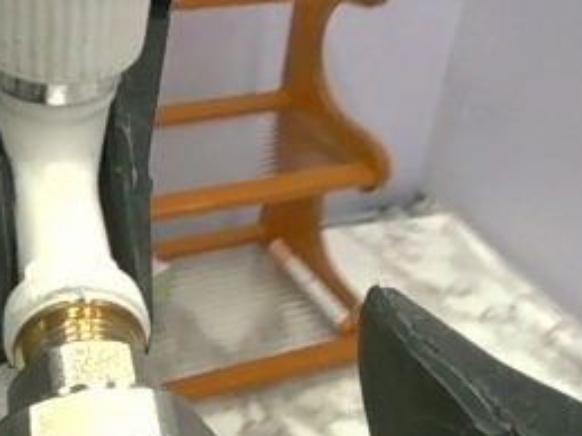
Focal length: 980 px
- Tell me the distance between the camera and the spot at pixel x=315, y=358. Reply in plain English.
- Around 76.7 cm.
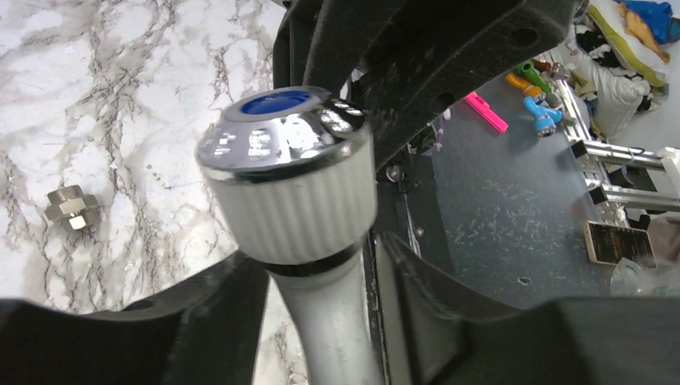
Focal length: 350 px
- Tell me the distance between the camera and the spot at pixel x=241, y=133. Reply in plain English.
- Around 9.2 cm.
